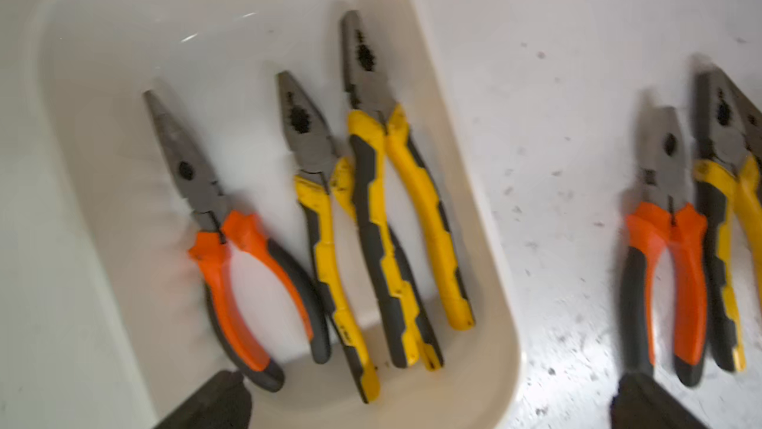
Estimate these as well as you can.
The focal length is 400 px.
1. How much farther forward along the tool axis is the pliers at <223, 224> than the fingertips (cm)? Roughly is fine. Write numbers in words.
Eleven centimetres
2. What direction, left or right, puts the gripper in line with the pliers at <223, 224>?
Left
